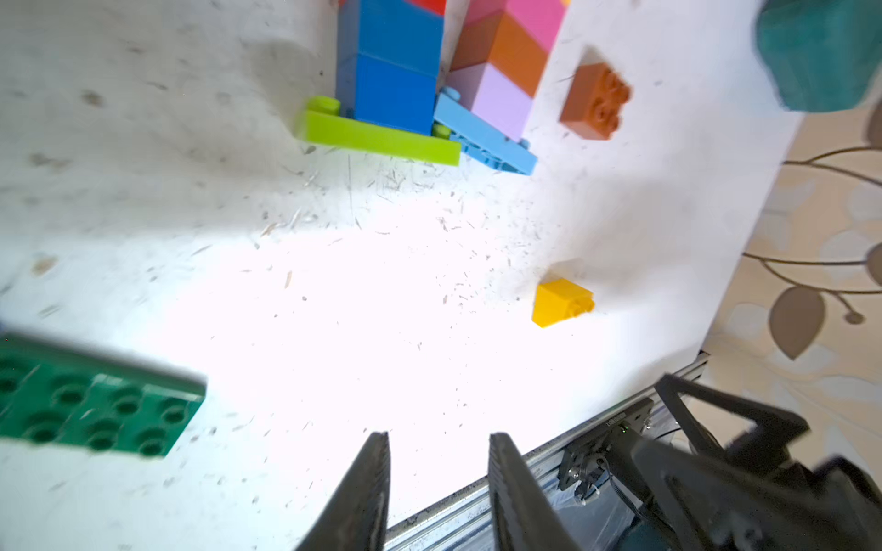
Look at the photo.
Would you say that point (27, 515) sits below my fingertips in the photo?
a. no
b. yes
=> b
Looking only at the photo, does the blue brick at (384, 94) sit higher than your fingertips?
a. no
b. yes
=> b
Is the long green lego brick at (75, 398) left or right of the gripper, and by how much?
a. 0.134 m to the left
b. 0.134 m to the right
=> a
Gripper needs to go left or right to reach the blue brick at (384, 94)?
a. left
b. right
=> a
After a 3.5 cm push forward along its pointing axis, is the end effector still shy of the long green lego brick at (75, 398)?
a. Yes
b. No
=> b
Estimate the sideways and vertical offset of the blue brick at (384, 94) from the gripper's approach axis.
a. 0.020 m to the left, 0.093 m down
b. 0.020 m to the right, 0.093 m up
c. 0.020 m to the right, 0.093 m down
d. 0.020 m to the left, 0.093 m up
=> d
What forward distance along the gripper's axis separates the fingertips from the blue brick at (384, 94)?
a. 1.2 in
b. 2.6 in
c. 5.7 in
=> b
